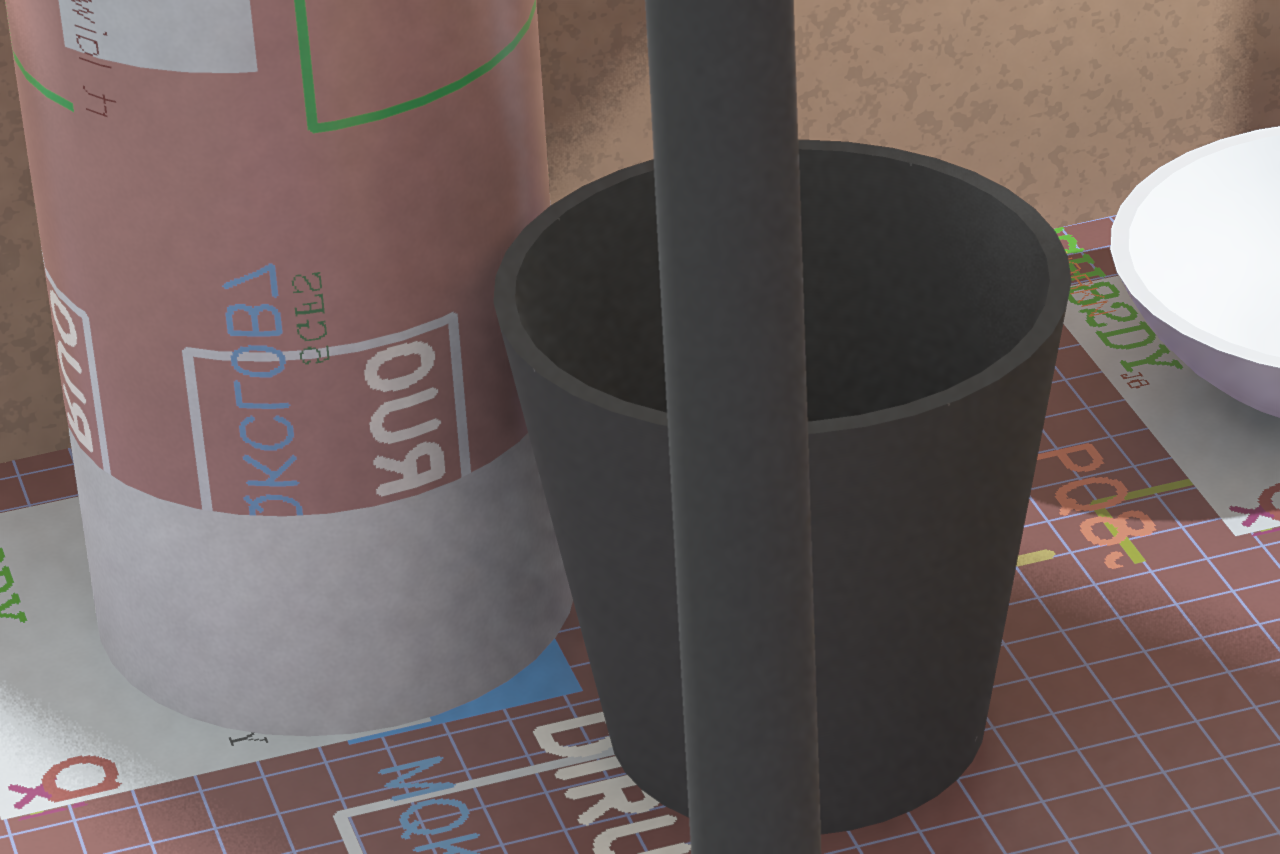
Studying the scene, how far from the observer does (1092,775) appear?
1.981 feet

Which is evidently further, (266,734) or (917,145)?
(917,145)

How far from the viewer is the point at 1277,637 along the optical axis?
2.068 ft

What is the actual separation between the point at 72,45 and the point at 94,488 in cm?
8.0

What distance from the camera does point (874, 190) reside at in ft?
2.00

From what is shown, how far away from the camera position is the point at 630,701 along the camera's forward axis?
0.59 meters

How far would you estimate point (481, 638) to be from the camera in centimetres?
62.3

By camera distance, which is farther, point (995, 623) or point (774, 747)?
point (995, 623)

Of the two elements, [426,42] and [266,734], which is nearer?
[426,42]

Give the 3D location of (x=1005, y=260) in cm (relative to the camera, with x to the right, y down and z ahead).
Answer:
(5.3, -2.4, 59.4)

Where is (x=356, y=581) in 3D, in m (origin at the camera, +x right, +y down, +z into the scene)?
(-0.042, 0.023, 0.607)

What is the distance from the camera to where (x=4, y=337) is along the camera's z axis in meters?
0.68

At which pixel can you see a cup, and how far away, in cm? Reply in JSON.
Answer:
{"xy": [880, 481], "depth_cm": 55.2}

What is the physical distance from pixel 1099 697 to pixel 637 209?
101mm

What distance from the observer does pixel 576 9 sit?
2.240 ft

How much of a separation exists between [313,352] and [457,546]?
0.04 meters

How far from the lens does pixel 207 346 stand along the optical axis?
1.921 feet

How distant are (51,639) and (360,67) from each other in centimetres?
12.8
